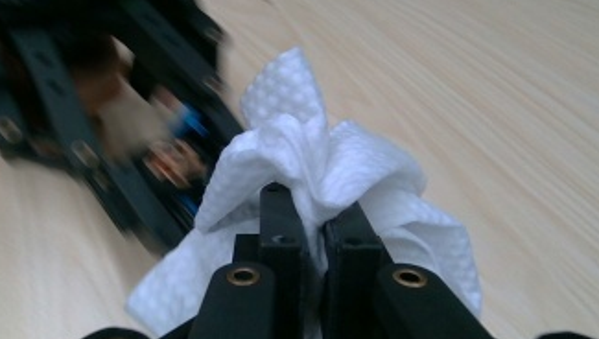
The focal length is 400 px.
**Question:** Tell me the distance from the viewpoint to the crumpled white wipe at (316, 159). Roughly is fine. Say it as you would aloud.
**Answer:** nine centimetres

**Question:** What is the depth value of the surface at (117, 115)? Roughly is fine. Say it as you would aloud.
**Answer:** twenty-three centimetres

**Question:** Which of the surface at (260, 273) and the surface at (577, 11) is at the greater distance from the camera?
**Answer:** the surface at (577, 11)

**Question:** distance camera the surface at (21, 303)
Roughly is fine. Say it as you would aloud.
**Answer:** fifteen centimetres

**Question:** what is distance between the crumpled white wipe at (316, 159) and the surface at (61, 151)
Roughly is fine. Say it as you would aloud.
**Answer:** nine centimetres

